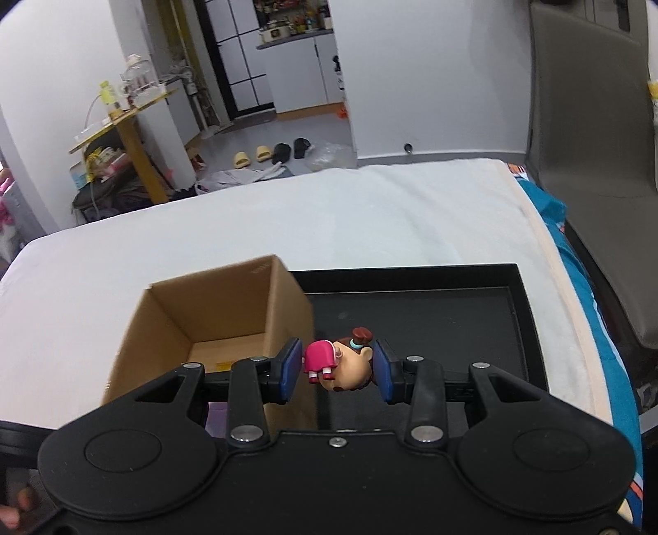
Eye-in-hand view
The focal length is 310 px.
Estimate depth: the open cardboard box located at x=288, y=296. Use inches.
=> It's about 10.1 in away.
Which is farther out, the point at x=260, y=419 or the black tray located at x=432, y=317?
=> The black tray located at x=432, y=317 lies farther out.
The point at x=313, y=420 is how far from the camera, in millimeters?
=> It's about 233 mm away.
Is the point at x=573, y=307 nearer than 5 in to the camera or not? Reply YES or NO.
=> NO
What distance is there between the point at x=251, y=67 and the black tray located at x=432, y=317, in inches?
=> Looks like 124.2 in.
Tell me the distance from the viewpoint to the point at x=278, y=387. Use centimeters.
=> Approximately 9.3 cm.
